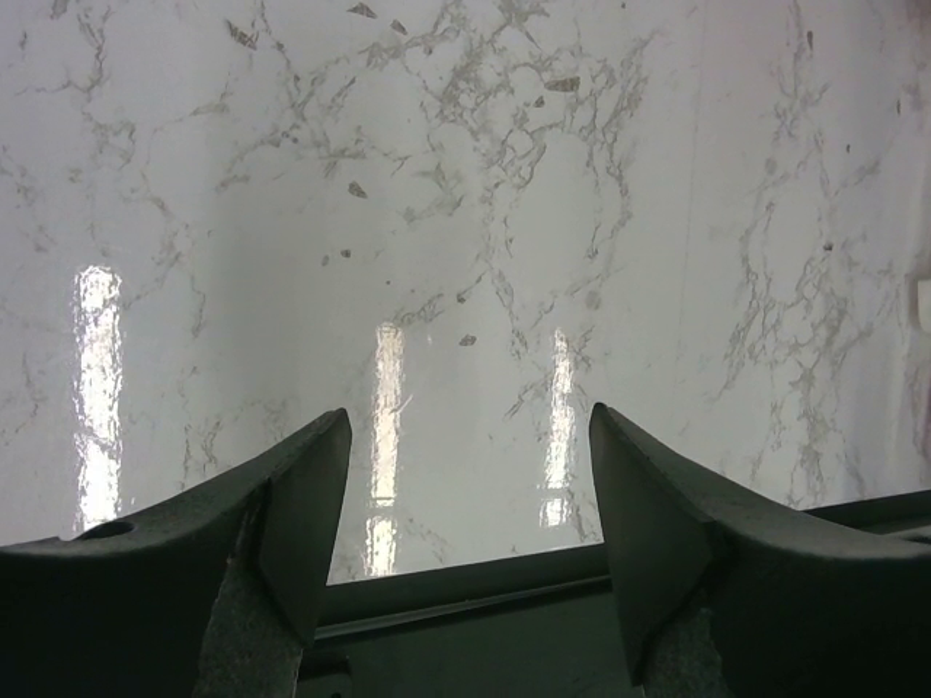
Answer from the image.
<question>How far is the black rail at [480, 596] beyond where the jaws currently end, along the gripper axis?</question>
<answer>Estimated 2.9 centimeters.</answer>
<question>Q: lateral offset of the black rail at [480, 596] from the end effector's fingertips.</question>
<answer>My estimate is 0.6 centimeters right.</answer>
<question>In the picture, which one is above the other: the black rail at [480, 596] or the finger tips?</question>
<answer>The finger tips appear above the black rail at [480, 596] in the picture.</answer>
